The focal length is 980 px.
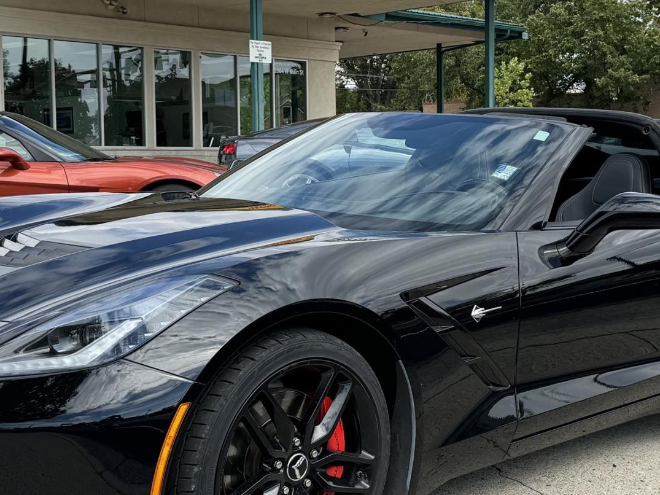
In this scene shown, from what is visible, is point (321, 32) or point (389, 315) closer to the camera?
point (389, 315)

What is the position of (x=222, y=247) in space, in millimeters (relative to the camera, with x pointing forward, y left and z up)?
(2630, 290, 1)

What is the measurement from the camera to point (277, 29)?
2201 cm

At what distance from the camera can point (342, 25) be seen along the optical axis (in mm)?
23279

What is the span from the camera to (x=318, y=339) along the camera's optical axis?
8.24ft

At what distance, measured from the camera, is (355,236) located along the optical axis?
2859 millimetres

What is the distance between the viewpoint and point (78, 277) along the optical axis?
8.17 ft

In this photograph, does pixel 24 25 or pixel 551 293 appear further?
pixel 24 25

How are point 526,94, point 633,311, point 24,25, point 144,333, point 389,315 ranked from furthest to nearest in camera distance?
1. point 526,94
2. point 24,25
3. point 633,311
4. point 389,315
5. point 144,333

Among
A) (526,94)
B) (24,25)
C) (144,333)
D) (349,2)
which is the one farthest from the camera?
(526,94)

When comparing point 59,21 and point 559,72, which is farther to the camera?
point 559,72

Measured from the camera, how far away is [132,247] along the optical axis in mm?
2649

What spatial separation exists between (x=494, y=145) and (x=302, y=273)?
1205mm

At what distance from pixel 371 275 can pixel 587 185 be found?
1400 millimetres

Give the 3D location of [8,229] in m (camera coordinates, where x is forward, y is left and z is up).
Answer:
(3.15, 1.04, 0.06)

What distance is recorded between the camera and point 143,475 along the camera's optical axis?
86.3 inches

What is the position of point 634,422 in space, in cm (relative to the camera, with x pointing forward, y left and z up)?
(431, -132, -76)

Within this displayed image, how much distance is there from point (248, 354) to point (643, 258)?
1656 millimetres

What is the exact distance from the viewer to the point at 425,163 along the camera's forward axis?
3428 millimetres

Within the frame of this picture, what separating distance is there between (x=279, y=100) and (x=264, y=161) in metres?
18.7

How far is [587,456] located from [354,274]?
5.39ft

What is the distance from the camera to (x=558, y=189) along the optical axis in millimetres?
3393

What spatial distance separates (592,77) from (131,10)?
3513cm
